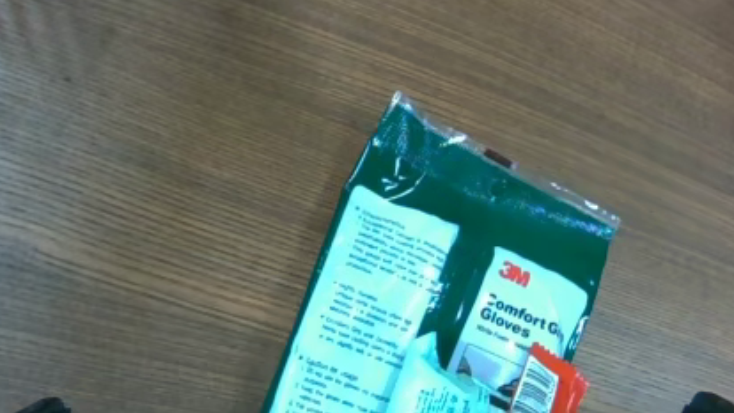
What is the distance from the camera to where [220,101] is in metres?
0.252

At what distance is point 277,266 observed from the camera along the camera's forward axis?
24.8cm

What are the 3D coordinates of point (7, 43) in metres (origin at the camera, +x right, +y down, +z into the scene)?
(-0.142, -0.064, 0.231)

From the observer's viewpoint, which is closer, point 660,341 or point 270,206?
point 270,206

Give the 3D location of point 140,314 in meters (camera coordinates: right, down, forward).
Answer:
(-0.090, 0.043, 0.228)

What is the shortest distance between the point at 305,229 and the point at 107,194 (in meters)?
0.082

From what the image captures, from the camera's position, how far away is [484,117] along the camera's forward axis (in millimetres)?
293

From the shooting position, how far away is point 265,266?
0.246m

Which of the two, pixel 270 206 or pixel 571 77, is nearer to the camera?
pixel 270 206

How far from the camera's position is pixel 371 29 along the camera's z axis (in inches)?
11.06

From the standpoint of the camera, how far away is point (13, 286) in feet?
0.711

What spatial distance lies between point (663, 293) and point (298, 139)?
21.5 centimetres

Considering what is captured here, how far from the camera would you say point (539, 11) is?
315 millimetres

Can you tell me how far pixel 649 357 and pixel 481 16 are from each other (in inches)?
7.94

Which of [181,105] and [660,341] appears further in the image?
[660,341]

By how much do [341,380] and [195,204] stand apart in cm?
9.5

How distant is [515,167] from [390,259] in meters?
0.084

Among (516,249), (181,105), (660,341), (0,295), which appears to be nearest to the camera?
(0,295)

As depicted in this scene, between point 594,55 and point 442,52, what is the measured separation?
9.5cm

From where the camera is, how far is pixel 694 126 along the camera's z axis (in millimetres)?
338

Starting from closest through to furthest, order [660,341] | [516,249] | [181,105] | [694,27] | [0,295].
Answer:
[0,295] < [181,105] < [516,249] < [660,341] < [694,27]

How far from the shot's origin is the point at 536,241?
0.275 meters

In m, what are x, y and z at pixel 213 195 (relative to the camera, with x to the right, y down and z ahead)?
(-0.065, -0.004, 0.245)
